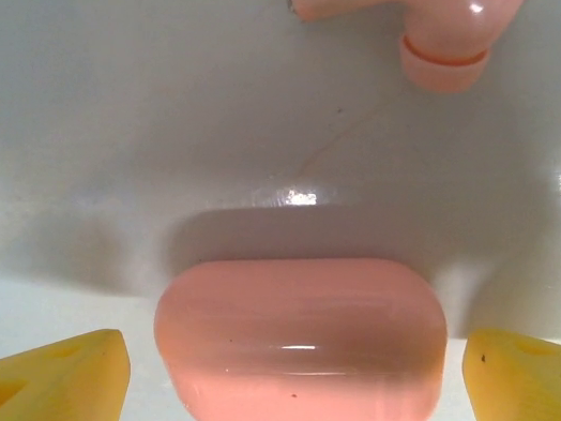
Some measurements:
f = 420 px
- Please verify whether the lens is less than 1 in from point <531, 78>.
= nope
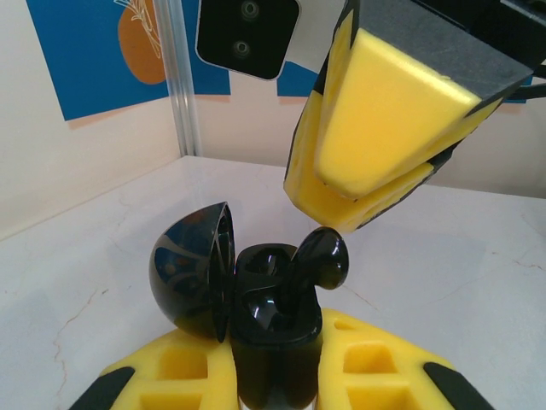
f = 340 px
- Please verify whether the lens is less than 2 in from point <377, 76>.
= nope
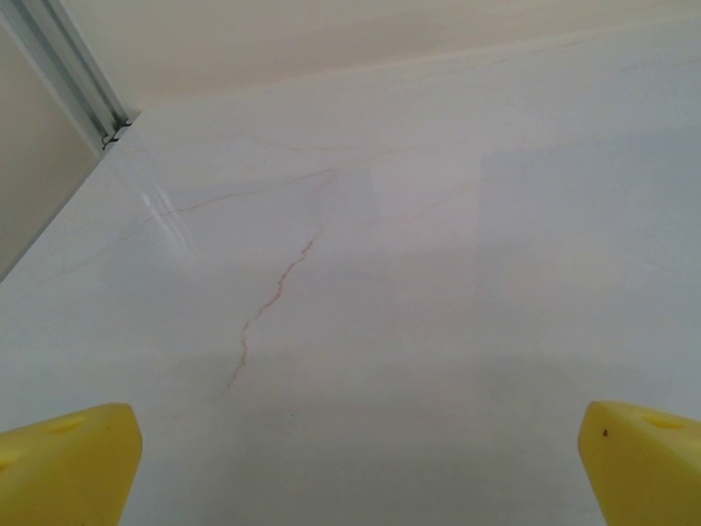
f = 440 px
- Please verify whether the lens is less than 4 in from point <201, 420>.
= nope
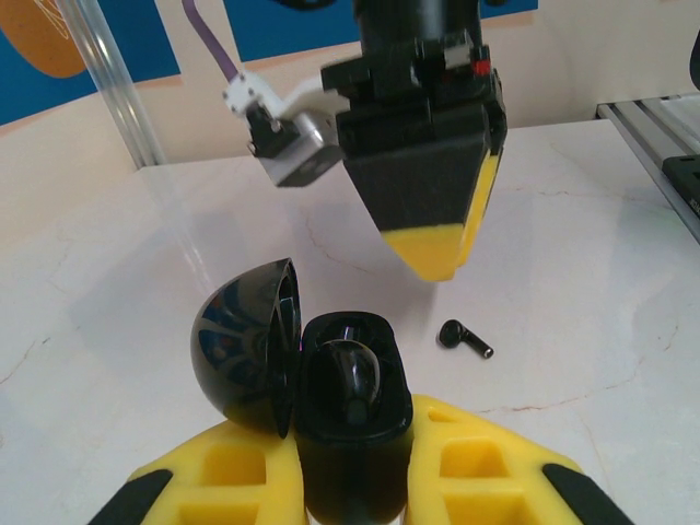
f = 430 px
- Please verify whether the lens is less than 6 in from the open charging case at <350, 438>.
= yep
